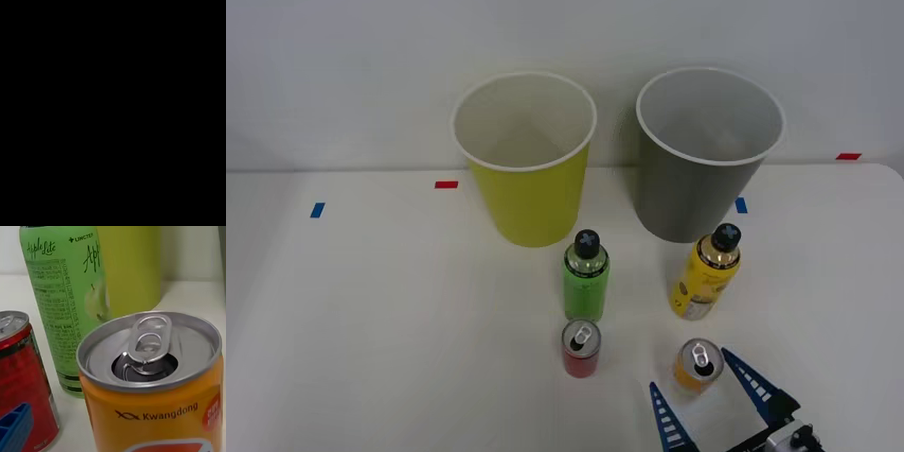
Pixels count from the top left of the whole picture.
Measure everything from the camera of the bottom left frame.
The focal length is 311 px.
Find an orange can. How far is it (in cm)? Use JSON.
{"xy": [156, 436], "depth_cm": 9.7}
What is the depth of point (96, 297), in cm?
26.3
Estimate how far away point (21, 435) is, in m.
0.133
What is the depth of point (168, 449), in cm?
10.0
